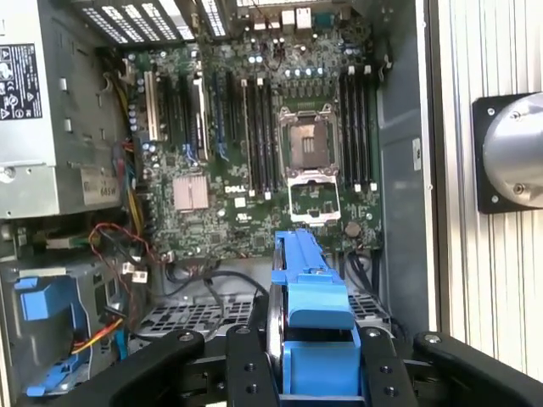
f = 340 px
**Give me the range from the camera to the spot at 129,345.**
38.0 cm.

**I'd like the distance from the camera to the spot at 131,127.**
43.9 cm.

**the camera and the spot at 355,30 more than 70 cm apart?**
No.

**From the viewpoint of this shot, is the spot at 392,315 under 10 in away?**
No.

